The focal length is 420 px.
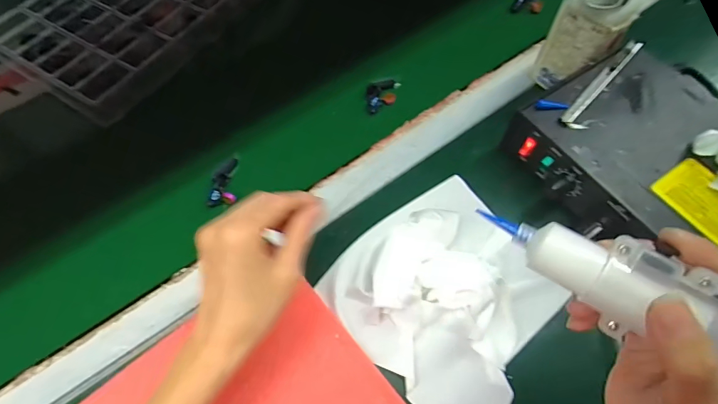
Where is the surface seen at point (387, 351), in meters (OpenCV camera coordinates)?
(0.022, 0.119, 0.333)

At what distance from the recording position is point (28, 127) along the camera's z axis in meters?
1.083

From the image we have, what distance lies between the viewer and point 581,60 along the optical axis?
0.398 metres

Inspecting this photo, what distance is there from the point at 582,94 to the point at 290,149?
29.5 centimetres

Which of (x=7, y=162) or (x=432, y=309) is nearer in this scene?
(x=432, y=309)

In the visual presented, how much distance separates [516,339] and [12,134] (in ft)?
4.202

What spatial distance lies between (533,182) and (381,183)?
14.4 centimetres

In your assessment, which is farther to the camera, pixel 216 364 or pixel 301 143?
pixel 301 143

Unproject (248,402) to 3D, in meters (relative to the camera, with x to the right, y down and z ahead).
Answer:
(-0.083, 0.151, 0.313)

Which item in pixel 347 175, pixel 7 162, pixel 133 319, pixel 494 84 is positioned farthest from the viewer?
pixel 7 162

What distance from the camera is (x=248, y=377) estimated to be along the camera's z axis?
32.2 centimetres

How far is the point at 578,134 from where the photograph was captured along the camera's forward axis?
0.355 metres

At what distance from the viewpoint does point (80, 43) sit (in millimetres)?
488

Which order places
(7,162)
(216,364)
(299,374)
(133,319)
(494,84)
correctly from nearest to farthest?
(216,364)
(299,374)
(133,319)
(494,84)
(7,162)

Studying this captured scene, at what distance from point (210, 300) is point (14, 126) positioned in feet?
3.807

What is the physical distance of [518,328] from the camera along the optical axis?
0.331 metres

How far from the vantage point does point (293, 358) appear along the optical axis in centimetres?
32.6

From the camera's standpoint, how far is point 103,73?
0.460m

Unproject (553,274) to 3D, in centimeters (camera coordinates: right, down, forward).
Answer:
(9.0, 3.4, 19.4)

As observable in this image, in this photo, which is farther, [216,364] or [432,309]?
[432,309]

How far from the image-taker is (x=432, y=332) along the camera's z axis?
0.333 meters

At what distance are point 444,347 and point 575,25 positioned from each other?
1.034 feet

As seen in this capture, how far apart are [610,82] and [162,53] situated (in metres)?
0.465
